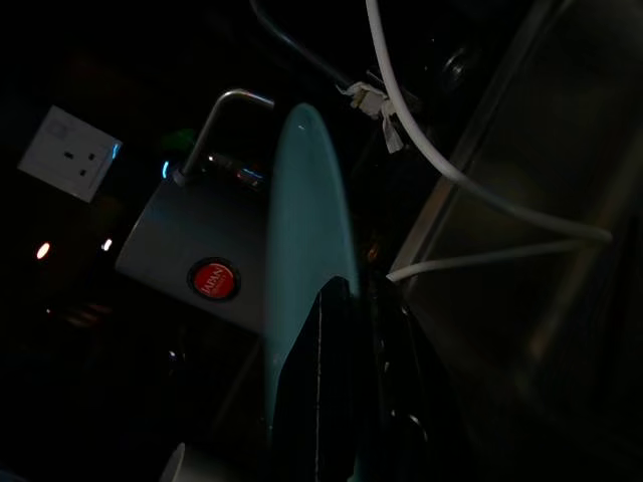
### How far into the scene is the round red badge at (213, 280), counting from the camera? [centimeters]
36.7 cm, roughly.

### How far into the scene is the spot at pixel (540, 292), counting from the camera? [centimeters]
42.5 cm, roughly.

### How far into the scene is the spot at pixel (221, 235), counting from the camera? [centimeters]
37.0 cm, roughly.

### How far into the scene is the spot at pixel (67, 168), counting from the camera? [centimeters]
45.8 cm, roughly.

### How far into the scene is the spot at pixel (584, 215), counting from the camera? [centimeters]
44.5 cm, roughly.

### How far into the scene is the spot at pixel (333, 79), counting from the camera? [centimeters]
45.7 cm, roughly.

